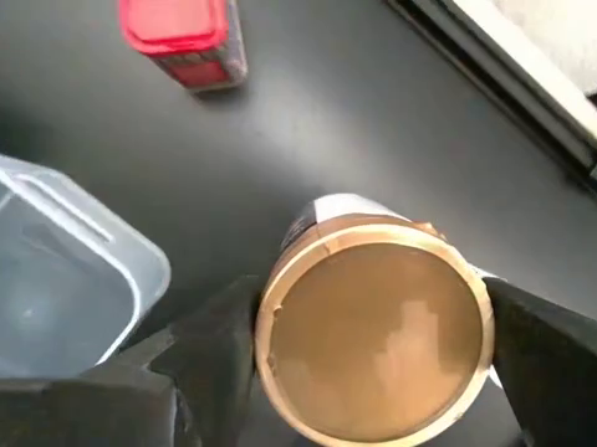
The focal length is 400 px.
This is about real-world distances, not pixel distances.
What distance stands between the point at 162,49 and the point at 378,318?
17.8 centimetres

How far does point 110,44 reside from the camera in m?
0.282

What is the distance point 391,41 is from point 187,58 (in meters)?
0.143

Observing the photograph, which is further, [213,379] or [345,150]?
[345,150]

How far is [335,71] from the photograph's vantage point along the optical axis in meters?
0.280

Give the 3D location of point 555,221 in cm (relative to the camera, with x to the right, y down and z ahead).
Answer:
(19.0, -0.1, 28.1)

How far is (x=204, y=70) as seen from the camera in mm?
239

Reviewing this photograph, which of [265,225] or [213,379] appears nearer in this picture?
[213,379]

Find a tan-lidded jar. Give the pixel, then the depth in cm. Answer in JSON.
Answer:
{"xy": [373, 338], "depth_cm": 9.0}

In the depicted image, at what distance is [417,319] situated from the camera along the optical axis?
8.9 centimetres

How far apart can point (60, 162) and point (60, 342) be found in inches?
4.99

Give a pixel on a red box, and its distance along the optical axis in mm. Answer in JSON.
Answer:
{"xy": [179, 36], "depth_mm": 200}

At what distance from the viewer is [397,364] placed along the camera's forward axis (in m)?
0.090

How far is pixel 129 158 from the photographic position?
0.287 metres

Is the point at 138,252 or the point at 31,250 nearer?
the point at 138,252

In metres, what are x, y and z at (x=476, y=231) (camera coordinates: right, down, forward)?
(0.131, 0.006, 0.284)

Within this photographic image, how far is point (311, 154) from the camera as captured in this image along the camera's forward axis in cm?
28.4

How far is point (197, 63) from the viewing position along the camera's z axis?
22.8 cm

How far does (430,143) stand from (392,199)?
49mm
